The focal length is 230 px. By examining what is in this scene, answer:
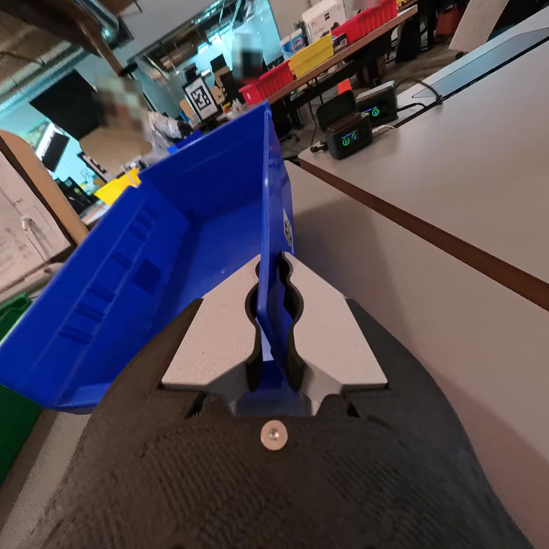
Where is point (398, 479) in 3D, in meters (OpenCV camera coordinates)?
(0.023, 0.039, 0.043)

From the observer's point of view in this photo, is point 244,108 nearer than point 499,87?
No

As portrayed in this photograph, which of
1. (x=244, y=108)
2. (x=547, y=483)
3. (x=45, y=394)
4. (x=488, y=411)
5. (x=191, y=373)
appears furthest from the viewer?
(x=244, y=108)

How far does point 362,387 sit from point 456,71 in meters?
0.751

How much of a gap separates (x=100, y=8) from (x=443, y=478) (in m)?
6.379

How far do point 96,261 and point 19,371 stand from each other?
0.109 meters

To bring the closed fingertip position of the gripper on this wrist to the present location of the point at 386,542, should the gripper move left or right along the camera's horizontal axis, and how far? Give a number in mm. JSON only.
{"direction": "right", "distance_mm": 18}

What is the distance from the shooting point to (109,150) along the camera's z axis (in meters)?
1.390

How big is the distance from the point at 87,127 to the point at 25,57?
598.2 centimetres

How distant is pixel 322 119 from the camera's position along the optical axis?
1.454 ft

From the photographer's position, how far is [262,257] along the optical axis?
120mm

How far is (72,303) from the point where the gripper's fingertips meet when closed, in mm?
192

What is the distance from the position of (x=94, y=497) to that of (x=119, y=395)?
23 mm

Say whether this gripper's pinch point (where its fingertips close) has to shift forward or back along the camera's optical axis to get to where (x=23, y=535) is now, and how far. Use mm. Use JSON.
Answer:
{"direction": "forward", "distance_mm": 37}

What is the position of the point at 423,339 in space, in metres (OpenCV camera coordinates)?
(0.105, 0.046, 0.163)

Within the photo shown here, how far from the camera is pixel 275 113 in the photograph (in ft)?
4.931

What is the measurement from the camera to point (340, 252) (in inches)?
10.27

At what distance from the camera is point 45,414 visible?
0.951ft

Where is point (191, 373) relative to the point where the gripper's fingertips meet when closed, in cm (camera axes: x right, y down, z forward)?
(-2.4, 4.3, -8.7)

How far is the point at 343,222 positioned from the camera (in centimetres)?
29.6

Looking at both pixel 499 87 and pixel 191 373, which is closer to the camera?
pixel 191 373

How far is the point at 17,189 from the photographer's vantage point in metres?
0.365

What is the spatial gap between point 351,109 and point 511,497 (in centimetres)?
53.6

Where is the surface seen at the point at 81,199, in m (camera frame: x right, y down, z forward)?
(-2.052, -0.799, 2.443)

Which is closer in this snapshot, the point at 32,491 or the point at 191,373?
the point at 191,373

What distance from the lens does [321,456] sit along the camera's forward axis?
4.7cm

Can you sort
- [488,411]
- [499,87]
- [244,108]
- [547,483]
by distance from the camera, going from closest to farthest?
1. [547,483]
2. [488,411]
3. [499,87]
4. [244,108]
